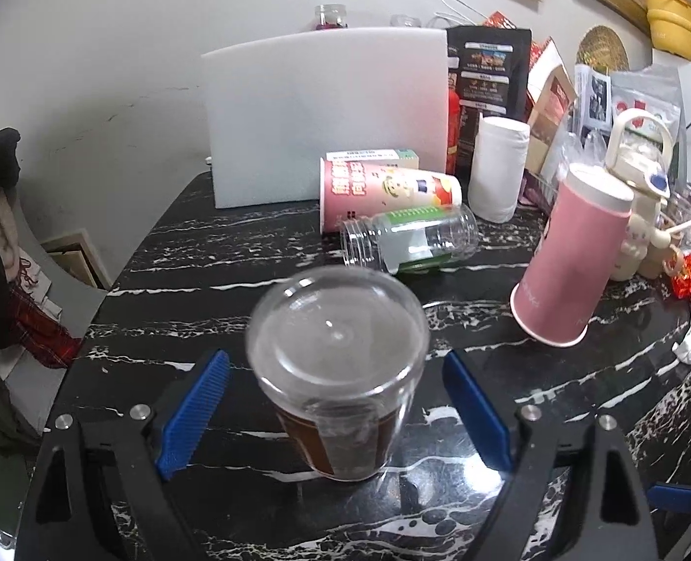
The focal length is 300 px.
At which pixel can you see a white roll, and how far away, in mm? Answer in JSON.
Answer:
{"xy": [499, 175], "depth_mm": 333}

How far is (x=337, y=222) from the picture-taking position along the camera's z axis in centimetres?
32.0

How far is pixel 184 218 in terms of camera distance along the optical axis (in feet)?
1.38

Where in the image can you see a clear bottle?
(406,243)

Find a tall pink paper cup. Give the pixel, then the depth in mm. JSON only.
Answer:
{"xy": [573, 253], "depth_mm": 175}

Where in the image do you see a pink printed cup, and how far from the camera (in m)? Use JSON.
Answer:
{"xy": [386, 192], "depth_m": 0.309}

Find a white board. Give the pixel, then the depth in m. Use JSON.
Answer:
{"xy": [323, 111], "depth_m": 0.361}

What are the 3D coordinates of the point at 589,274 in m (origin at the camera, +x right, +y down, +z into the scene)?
(0.184, -0.001, 0.171)

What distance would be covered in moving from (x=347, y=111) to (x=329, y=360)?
1.219 ft

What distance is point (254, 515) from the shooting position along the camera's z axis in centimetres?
13.3

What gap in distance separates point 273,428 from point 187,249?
270 millimetres

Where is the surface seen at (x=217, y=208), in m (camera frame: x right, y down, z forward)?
(-0.199, -0.111, 0.430)

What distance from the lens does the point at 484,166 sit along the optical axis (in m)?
0.34

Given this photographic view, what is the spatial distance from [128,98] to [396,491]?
2.653 ft

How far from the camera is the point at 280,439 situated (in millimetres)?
176

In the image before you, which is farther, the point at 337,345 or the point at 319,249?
the point at 319,249

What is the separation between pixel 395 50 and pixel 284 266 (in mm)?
313

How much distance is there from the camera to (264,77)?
13.08 inches

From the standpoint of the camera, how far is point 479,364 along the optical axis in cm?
21.1

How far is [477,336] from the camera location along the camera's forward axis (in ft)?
0.76

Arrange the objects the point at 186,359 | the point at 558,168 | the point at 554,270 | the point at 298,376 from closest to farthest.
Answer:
the point at 298,376, the point at 554,270, the point at 186,359, the point at 558,168

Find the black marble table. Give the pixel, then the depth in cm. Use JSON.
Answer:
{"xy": [563, 390], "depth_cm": 18.0}

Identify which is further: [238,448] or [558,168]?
[558,168]
